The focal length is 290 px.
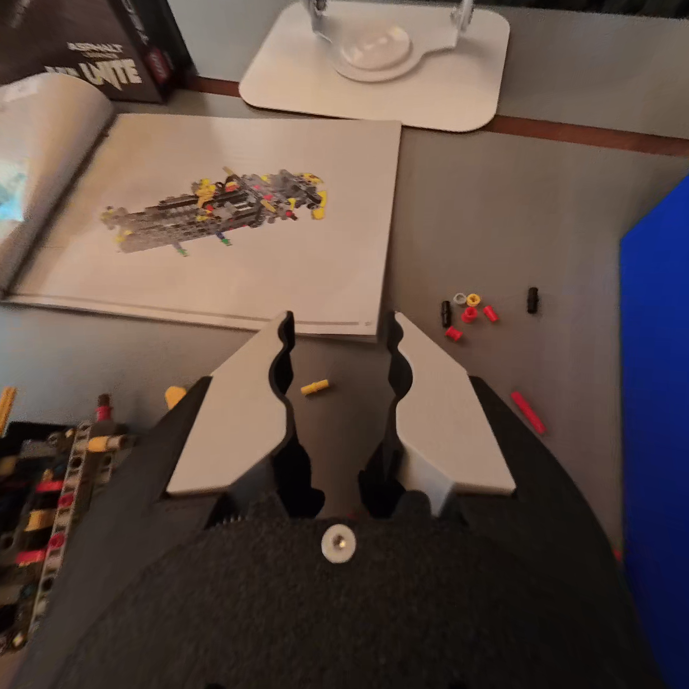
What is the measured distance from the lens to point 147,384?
179mm

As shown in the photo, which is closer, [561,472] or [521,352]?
[561,472]

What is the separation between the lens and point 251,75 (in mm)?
269

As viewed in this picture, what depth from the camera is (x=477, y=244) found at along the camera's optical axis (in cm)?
19.8

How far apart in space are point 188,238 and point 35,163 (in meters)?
0.13

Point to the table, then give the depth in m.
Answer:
(484, 223), 0.203 m

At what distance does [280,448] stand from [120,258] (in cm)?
21.8

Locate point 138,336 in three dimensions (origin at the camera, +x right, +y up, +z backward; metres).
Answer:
(-0.136, 0.005, -0.190)

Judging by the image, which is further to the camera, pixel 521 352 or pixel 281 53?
pixel 281 53

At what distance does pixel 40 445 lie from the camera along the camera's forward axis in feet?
0.47

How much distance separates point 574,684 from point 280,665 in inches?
1.48

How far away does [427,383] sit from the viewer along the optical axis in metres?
0.09

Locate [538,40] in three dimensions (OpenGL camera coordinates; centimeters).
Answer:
(17.7, 27.9, -26.5)

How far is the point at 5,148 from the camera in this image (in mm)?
231

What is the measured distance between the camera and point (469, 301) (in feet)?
0.59

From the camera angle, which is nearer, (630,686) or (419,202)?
(630,686)

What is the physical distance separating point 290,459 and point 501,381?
0.14 m

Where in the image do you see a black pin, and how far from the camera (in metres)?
(532,300), 0.176 metres

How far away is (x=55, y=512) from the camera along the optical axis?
139 millimetres

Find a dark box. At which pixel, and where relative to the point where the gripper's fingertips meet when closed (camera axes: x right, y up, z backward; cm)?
(93, 48), offset (-20.3, 22.5, -8.3)

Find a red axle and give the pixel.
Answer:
(527, 411)

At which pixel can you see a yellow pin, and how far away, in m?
(315, 388), 0.167 m
